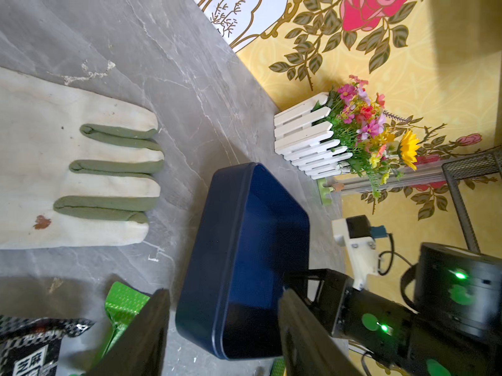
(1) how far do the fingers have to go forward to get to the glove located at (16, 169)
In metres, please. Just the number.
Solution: 0.086
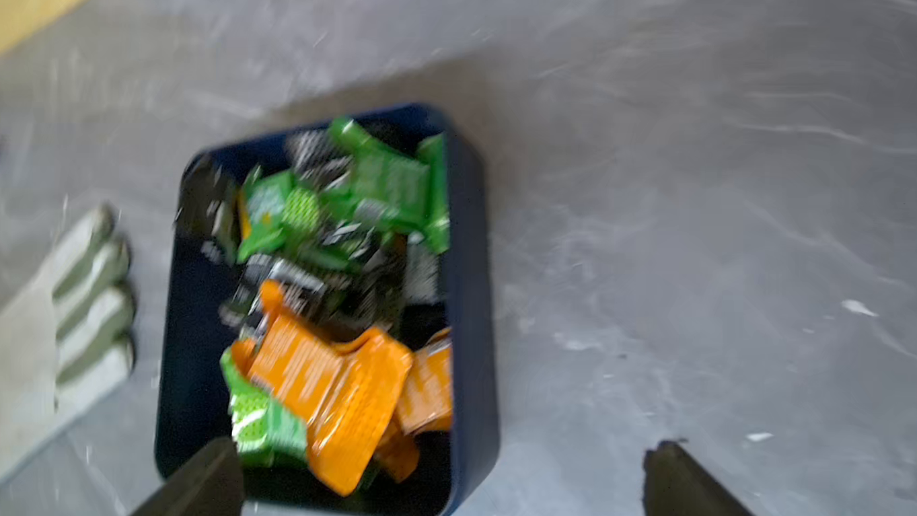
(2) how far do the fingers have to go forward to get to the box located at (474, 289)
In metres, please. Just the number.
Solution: 0.131
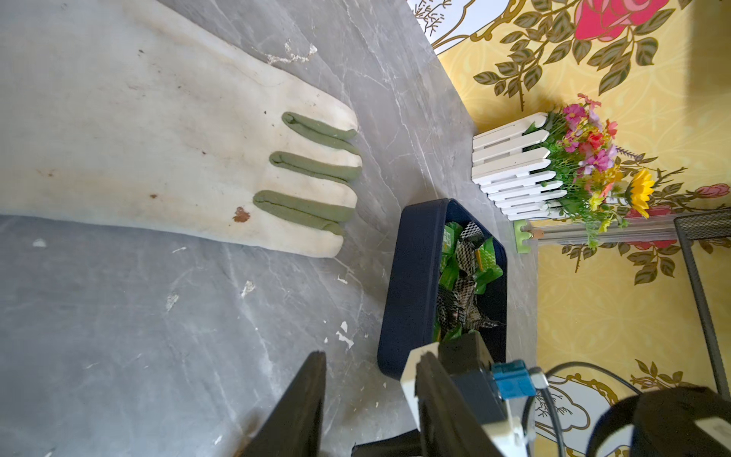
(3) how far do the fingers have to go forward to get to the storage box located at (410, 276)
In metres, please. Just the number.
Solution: 0.153
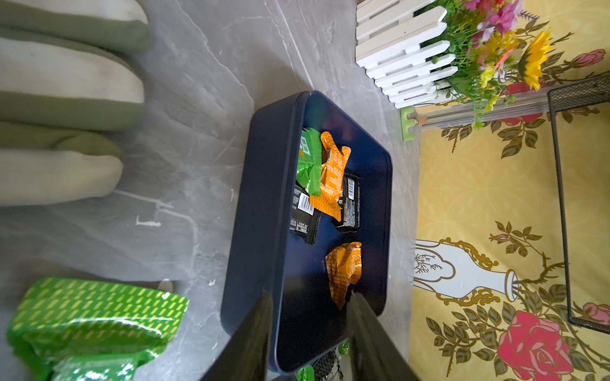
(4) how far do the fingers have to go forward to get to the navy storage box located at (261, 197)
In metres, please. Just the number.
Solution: 0.073
